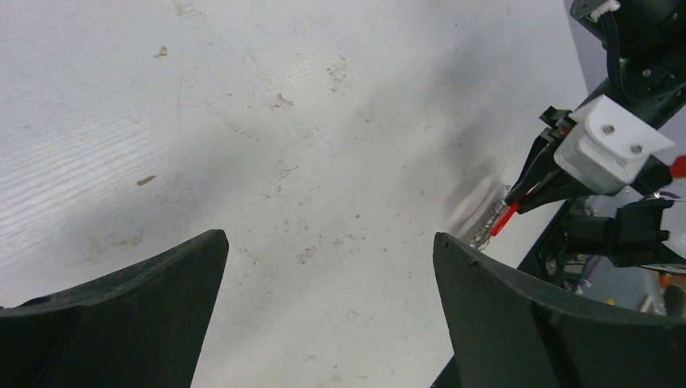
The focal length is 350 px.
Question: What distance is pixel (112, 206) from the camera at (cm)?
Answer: The camera is 23.1 cm from pixel (112, 206).

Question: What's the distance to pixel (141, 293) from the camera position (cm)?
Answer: Roughly 8.7 cm from the viewpoint.

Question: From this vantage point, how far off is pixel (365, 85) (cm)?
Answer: That's 35.2 cm.

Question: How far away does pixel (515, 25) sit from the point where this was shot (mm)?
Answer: Approximately 512 mm.

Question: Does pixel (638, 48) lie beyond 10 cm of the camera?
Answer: Yes.

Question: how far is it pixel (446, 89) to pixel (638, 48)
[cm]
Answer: Estimated: 19.1 cm.

